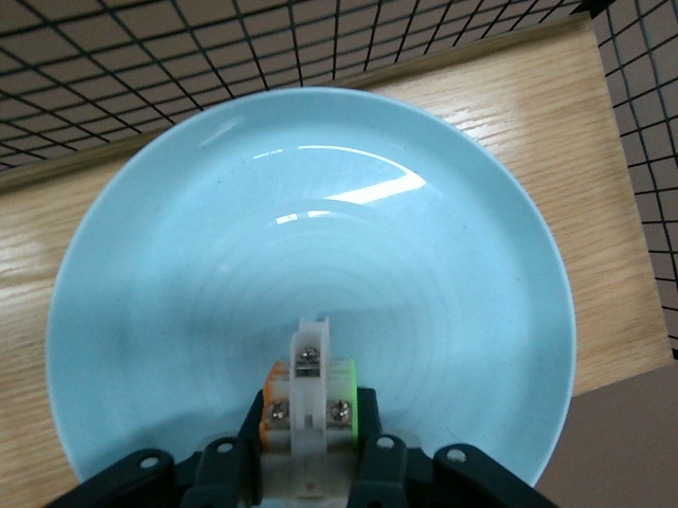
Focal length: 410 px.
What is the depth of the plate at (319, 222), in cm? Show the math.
True size ≈ 18.6 cm
Edge pixels: (57, 282), (569, 287)
Apparent size = √((569 - 57)² + (287 - 282)²) = 512 px
Distance from the camera = focal length · true size / apparent size = 410 · 18.6 / 512 = 14.9 cm
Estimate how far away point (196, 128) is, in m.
0.139
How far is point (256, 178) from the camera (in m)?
0.159
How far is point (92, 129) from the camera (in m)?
0.308
